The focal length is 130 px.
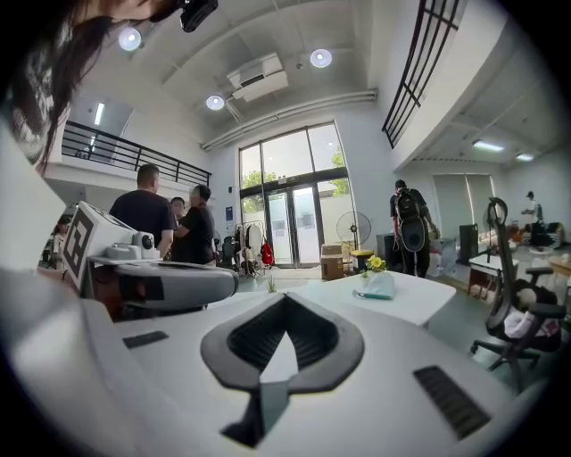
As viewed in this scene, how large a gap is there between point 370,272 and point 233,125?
5780mm

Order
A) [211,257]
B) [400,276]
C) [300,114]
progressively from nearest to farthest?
[400,276]
[211,257]
[300,114]

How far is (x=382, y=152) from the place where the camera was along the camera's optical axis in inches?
111.51

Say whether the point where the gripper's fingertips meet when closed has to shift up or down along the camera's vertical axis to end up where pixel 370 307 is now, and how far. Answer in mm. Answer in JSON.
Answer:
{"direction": "down", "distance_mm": 290}

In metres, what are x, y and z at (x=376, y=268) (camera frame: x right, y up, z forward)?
(0.516, -0.240, 0.654)

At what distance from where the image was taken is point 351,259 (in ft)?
8.83

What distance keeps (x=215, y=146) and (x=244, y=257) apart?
427.0 centimetres

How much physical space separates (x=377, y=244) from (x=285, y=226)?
246.5 cm

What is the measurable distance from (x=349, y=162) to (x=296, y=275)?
322.0 centimetres

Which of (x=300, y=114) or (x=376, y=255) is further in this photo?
(x=300, y=114)

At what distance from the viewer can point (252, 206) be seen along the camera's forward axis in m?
4.33

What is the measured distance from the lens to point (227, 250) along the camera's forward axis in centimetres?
283.6

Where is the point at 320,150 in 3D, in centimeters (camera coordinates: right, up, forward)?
(106.5, 227.8, 367.8)

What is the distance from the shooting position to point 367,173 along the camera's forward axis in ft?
9.85

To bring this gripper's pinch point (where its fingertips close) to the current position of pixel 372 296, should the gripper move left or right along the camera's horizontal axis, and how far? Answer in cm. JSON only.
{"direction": "right", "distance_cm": 41.3}

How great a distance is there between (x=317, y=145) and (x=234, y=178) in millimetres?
2893

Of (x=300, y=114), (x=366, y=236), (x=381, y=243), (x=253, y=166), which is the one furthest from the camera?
(x=253, y=166)

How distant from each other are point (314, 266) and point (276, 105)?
17.136ft

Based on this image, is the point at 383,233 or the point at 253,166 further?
the point at 253,166

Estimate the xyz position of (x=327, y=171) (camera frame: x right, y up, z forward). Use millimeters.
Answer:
(1196, 1523, 3546)

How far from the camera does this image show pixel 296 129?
153.05 inches

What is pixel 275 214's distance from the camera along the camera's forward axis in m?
4.09

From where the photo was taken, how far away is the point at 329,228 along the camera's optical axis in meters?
3.57

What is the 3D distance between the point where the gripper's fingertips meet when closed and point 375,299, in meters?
0.65

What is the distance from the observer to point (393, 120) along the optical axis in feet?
7.16

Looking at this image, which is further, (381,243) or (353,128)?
(353,128)

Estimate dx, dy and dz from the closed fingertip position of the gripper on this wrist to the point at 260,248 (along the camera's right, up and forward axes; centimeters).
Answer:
(-67.8, -58.6, 358.2)
